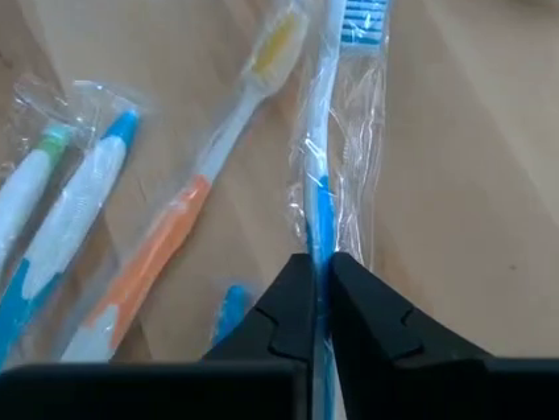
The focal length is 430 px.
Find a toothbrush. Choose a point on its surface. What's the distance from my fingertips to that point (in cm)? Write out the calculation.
Where the fingertips would meet: at (325, 268), depth ≈ 10.9 cm
Toothbrush: at (66, 226), depth ≈ 14.4 cm
Forward = object depth − fingertip depth = 14.4 − 10.9 = 3.5 cm
Right of the fingertips ≈ -8.4 cm
Down from the fingertips ≈ -0.8 cm
Straight-line distance = √(forward² + right² + down²) = √(3.5² + (-8.4)² + (-0.8)²) = 9.1 cm
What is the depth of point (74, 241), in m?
0.143
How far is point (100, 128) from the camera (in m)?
0.152
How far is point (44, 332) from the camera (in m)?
0.139
